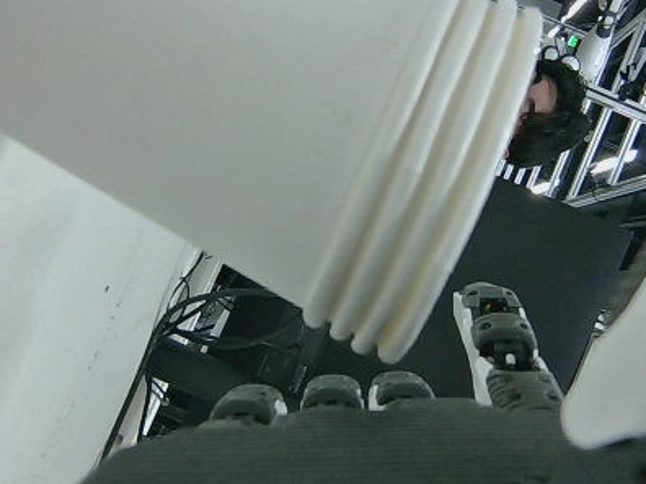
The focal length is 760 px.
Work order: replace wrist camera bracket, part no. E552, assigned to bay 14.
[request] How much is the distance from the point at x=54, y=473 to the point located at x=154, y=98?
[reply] ~0.357 m
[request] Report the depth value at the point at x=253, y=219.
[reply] ~0.142 m
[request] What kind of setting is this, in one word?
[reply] Workshop
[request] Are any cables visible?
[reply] Yes, dark cables are visible.
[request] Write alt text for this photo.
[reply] A white threaded container looms above dark robotic fingers, with cables and metal framing behind.
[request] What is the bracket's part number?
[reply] The bracket's part number is E552.
